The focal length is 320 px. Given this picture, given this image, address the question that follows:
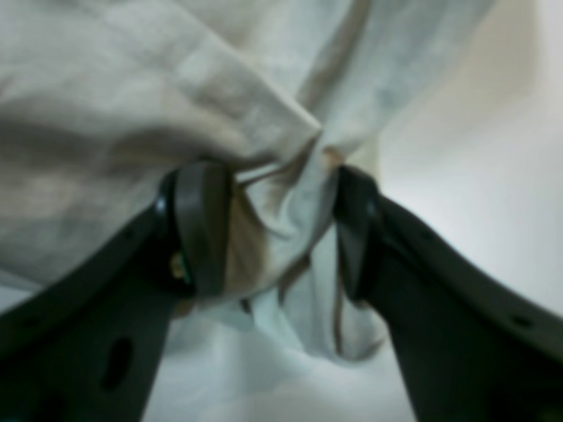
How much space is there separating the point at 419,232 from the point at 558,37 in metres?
0.104

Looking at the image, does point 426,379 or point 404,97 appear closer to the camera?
point 426,379

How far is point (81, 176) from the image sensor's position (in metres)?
0.103

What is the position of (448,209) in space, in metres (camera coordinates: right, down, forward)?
(0.069, -0.001, 0.132)

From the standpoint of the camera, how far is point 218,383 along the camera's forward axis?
5.69 inches

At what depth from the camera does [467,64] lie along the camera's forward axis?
0.379ft

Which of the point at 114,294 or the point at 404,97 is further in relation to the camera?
the point at 404,97

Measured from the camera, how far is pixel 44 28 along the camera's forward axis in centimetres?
8.9

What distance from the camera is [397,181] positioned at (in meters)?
0.126

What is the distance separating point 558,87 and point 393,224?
102 mm

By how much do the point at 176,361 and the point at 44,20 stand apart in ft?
0.427

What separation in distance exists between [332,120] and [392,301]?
6.0 cm

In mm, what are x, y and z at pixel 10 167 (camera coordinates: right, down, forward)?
(-84, -13, 98)

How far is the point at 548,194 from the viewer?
13.6 cm

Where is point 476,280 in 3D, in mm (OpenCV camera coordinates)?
(38, 14, 63)

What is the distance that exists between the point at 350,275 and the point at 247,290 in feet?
0.130

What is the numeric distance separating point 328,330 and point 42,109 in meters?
0.118

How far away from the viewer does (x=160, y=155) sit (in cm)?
10.4

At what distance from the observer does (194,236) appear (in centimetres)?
8.2

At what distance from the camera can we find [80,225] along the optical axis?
0.106 m
